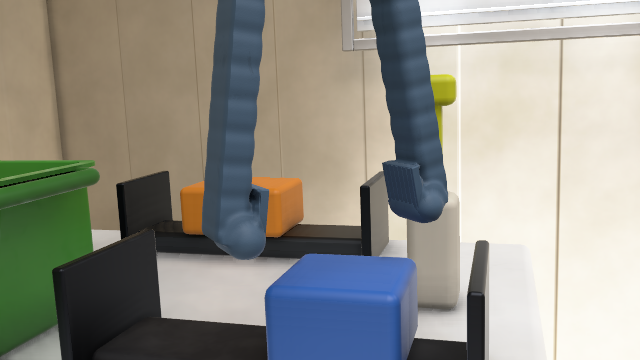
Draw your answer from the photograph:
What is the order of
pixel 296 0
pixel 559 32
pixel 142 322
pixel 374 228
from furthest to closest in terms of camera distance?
pixel 296 0 → pixel 559 32 → pixel 374 228 → pixel 142 322

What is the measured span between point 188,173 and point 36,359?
5.714ft

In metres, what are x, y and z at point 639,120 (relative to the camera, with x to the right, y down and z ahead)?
(0.930, -0.173, 1.783)

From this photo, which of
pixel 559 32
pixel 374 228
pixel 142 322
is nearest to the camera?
pixel 142 322

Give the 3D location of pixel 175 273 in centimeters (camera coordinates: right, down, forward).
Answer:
(-17.4, 11.3, 73.9)

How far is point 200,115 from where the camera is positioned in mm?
2179

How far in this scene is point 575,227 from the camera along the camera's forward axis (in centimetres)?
188.0

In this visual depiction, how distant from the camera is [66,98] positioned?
232.6 centimetres

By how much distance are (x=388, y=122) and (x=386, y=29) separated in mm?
1577

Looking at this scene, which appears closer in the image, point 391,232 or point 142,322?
point 142,322

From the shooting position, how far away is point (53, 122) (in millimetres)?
2325

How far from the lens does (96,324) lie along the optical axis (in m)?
0.456

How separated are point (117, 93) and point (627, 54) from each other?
1.707 m

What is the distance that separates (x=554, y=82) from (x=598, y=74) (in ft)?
0.400

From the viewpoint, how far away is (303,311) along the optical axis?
38.9 cm

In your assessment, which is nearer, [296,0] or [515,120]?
[515,120]

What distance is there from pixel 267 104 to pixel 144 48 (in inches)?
19.99

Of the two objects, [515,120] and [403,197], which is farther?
[515,120]

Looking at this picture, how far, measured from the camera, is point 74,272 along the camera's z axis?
1.418 ft

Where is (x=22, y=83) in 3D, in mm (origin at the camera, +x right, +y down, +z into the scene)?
(-1055, -342, 2173)

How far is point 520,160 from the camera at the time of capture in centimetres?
189.4

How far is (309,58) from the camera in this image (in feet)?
6.670

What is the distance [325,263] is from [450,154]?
1570mm
